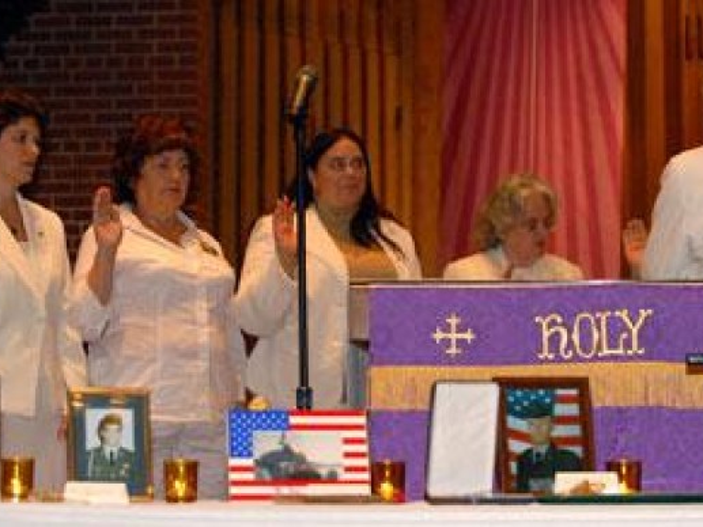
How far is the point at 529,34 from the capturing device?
11.0m

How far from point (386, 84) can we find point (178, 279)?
4994 mm

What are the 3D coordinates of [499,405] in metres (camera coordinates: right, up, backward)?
(0.27, -0.26, -3.90)

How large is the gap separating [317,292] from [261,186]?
13.0 ft

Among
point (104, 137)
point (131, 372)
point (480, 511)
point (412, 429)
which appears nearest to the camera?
point (480, 511)

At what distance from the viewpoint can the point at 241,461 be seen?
392cm

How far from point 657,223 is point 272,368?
51.7 inches

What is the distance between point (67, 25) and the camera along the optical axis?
973 cm

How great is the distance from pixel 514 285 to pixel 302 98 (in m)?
0.65

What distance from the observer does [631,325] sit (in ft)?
15.9

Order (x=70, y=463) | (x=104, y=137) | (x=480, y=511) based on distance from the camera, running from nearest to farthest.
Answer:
(x=480, y=511) → (x=70, y=463) → (x=104, y=137)

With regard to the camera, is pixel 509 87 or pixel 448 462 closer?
pixel 448 462

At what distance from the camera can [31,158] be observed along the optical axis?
5.81m

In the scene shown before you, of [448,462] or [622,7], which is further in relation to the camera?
[622,7]

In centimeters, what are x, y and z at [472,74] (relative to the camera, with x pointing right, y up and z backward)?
(63, 98, -1109)

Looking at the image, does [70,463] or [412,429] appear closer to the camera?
[70,463]

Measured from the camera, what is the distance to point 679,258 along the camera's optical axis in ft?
17.7

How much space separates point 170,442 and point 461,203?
5.32 m

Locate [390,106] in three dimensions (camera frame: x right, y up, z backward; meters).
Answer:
(0.20, 0.79, -10.80)

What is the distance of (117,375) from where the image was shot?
19.4 feet

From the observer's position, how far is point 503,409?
4.32m

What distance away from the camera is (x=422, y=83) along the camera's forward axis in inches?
432

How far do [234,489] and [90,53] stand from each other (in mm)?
6068
